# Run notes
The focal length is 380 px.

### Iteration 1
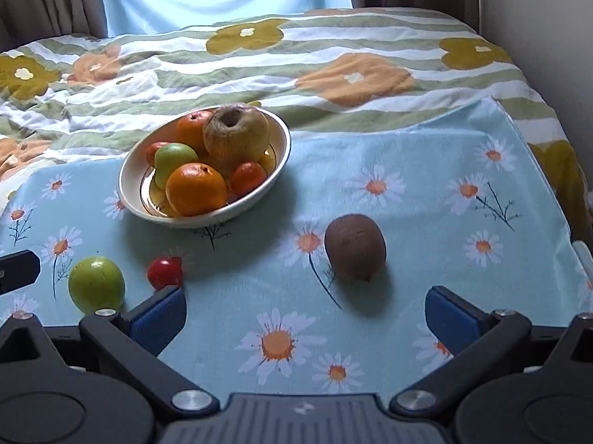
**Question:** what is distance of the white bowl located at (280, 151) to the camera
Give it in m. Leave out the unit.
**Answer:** 0.416


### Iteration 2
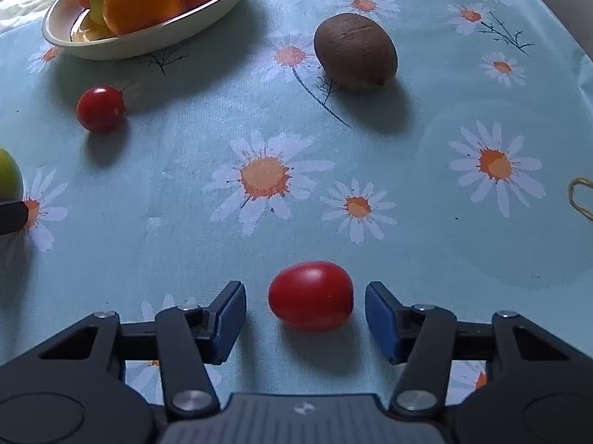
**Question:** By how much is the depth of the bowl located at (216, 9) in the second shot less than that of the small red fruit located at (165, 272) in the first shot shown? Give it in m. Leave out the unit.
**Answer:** 0.064

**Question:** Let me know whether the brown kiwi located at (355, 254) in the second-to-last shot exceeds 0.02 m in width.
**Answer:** Yes

